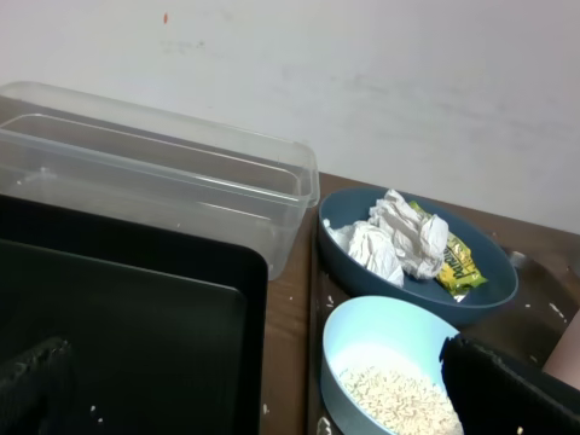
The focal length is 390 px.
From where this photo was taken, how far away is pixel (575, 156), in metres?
0.61 metres.
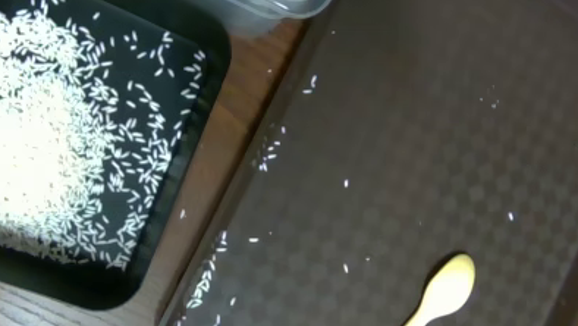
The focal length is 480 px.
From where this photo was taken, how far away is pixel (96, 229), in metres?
0.30 metres.
